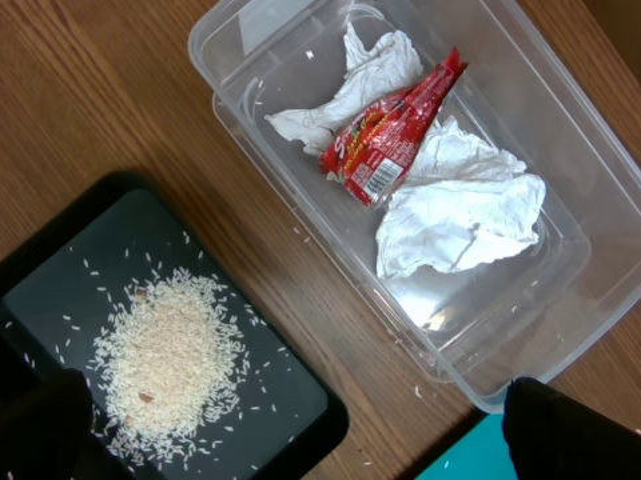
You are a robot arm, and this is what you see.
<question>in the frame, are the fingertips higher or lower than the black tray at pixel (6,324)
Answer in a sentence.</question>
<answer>The fingertips are lower in the frame.</answer>
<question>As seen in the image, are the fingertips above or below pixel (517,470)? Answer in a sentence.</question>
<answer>In the image, the fingertips are above pixel (517,470).</answer>
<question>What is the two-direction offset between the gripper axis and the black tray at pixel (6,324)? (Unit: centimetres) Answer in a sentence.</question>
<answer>You'd move 23.5 centimetres left and 13.9 centimetres down.</answer>
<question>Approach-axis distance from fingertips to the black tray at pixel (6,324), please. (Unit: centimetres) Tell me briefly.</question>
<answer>Looks like 20.8 centimetres.</answer>
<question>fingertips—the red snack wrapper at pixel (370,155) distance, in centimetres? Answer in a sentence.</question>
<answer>I'd put it at 27.7 centimetres.</answer>
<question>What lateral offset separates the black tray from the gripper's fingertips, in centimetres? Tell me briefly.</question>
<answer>Just about 23.5 centimetres left.</answer>
